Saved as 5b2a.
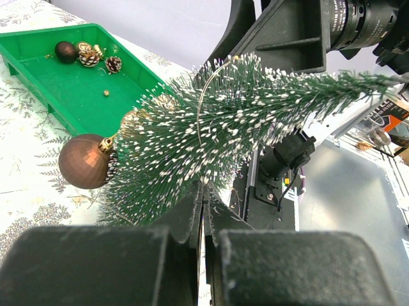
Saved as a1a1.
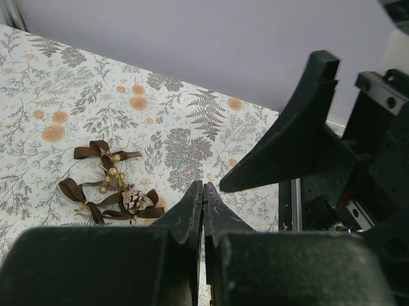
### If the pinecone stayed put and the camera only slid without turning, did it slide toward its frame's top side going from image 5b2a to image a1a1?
yes

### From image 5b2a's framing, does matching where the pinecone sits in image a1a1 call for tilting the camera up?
yes

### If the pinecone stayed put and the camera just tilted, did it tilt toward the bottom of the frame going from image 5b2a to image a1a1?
no

